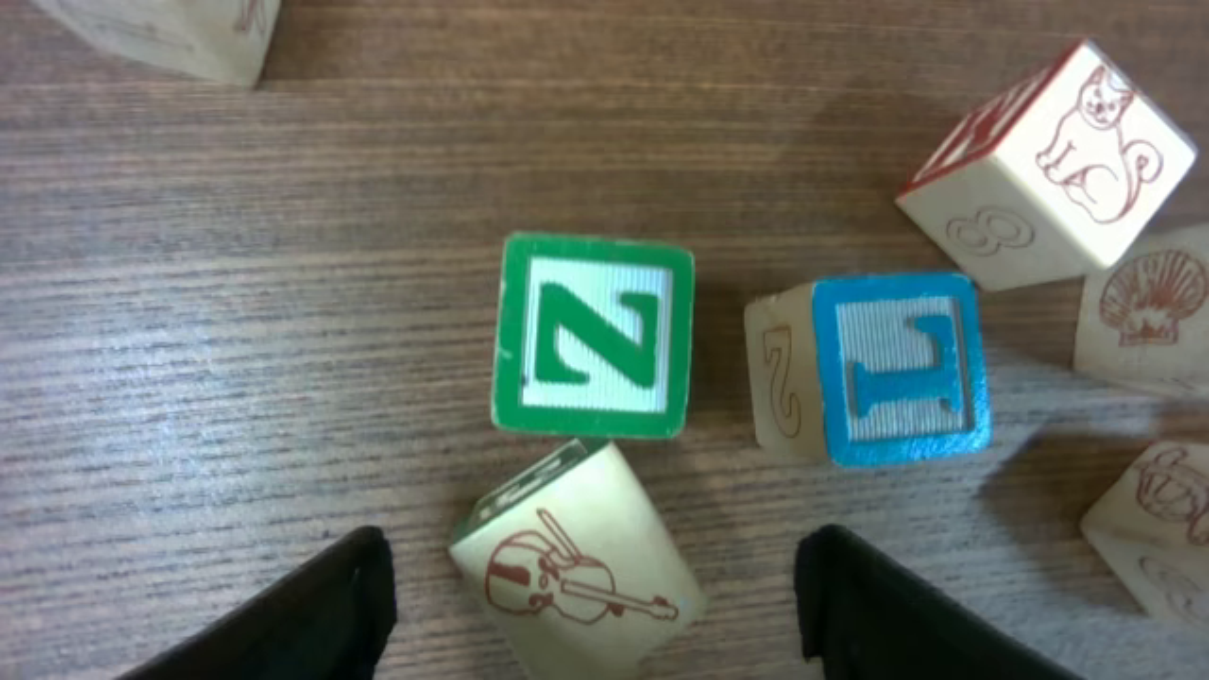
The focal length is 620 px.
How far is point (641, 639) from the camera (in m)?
0.097
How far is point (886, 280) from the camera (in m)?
0.102
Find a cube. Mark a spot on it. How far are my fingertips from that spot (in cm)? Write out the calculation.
Where the fingertips would meet: at (601, 558), depth ~ 9.5 cm
Cube: at (866, 369), depth ~ 10.0 cm
Ahead = object depth - fingertip depth = 10.0 - 9.5 = 0.5 cm
Right of the fingertips ~ 4.3 cm
Down from the fingertips ~ -2.9 cm
Total distance = sqrt(ahead**2 + right**2 + down**2) = sqrt(0.5**2 + 4.3**2 + (-2.9)**2) = 5.2 cm
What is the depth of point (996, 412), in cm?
13.9
